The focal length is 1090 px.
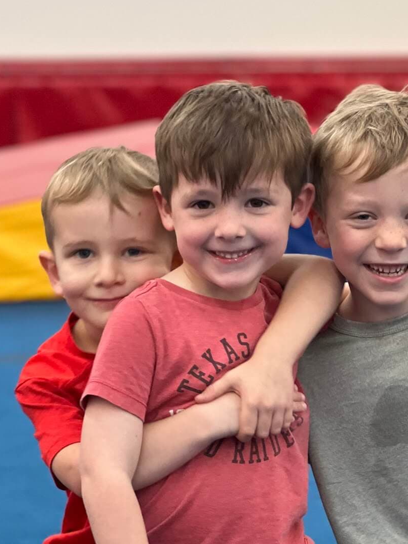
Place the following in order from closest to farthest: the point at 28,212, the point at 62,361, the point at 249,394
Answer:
the point at 249,394
the point at 62,361
the point at 28,212

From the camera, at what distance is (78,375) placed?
1586mm

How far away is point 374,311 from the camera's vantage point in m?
1.57

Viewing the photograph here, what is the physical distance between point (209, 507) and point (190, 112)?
502 mm

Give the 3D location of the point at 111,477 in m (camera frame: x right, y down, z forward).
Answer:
(-0.11, 0.24, 1.30)

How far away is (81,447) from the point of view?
1334mm

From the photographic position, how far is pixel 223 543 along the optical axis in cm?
138

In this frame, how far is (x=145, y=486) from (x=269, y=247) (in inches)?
13.4

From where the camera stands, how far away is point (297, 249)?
362 cm

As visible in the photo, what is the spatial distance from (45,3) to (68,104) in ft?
2.49

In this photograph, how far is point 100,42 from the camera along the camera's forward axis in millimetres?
6537

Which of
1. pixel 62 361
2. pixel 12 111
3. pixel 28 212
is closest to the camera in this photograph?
pixel 62 361

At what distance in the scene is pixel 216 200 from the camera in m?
1.39

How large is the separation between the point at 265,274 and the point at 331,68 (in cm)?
504

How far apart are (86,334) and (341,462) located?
424 millimetres

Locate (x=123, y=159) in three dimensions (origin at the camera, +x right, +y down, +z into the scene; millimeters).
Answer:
(-116, -162, 1570)

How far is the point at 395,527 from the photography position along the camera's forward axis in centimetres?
158

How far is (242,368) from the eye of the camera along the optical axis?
137 cm

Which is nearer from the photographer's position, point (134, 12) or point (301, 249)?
point (301, 249)

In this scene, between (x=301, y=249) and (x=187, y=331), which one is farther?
(x=301, y=249)

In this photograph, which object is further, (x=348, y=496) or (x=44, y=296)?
(x=44, y=296)

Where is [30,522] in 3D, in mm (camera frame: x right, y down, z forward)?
(-341, 491, 2167)

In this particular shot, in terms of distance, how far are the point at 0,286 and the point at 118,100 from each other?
8.78 ft
